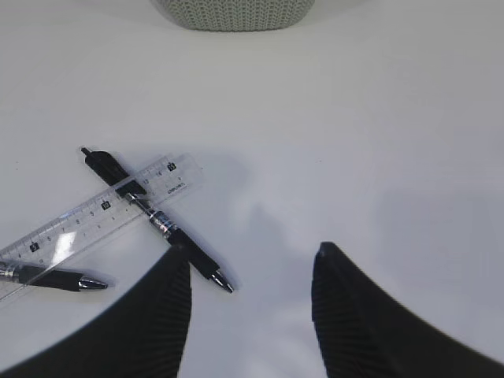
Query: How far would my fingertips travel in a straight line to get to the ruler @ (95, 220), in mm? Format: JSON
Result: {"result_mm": 168}
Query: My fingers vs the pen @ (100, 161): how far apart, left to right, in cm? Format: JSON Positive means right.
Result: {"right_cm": -10.1}
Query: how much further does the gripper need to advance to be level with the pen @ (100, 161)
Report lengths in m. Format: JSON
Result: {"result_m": 0.153}
